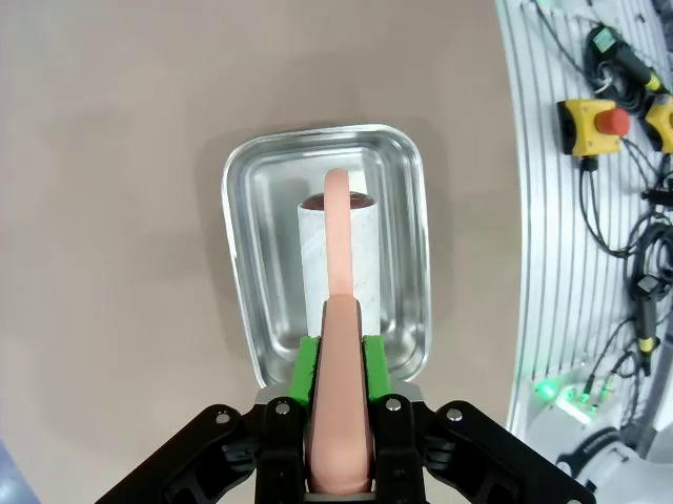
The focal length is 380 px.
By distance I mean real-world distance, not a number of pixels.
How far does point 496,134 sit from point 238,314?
0.266m

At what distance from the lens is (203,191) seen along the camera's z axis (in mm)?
274

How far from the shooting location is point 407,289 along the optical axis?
0.947 ft

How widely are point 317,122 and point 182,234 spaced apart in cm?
13.4

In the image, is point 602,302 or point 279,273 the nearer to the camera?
point 279,273

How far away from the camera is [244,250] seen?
0.245m

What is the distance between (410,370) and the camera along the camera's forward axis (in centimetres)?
27.2

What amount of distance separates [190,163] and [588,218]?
0.554 meters

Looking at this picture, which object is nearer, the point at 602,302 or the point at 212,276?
the point at 212,276

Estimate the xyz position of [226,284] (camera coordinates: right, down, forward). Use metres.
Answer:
(-0.086, 0.021, 0.292)

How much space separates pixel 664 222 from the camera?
52.3cm

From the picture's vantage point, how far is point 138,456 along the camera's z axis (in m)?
0.314

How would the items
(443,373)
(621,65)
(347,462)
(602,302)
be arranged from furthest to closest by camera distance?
1. (602,302)
2. (621,65)
3. (443,373)
4. (347,462)

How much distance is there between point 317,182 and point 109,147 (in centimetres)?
16.7

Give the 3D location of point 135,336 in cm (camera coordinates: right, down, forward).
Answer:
(-16.9, 6.6, 28.8)

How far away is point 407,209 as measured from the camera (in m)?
0.261

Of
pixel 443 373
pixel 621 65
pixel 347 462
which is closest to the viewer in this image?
pixel 347 462

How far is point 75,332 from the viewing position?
0.278m

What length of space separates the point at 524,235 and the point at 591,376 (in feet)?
0.940

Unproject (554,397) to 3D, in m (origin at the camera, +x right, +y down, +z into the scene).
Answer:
(0.377, 0.241, 0.554)

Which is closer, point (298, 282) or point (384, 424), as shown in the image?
point (384, 424)

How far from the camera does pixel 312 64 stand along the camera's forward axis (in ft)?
0.870

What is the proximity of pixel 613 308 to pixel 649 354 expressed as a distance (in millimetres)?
163
